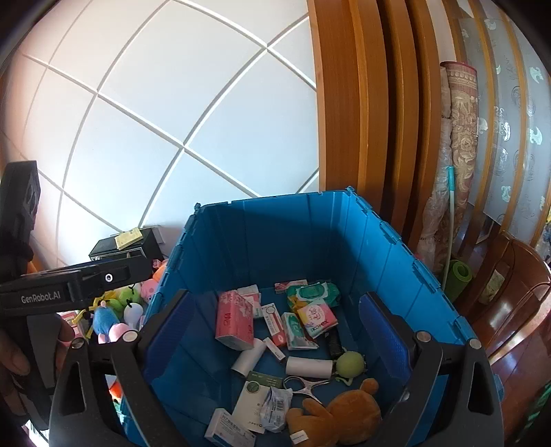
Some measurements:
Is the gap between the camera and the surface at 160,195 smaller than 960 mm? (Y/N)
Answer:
Y.
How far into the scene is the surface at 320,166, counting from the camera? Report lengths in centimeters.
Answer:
It's roughly 65.2 cm from the lens.
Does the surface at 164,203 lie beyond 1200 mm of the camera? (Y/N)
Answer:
N.
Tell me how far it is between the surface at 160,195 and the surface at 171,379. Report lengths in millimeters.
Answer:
That's roughly 636 mm.
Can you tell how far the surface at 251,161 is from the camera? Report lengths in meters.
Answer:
It's roughly 0.680 m from the lens.
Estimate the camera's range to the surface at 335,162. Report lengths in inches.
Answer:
Maybe 24.1 in.
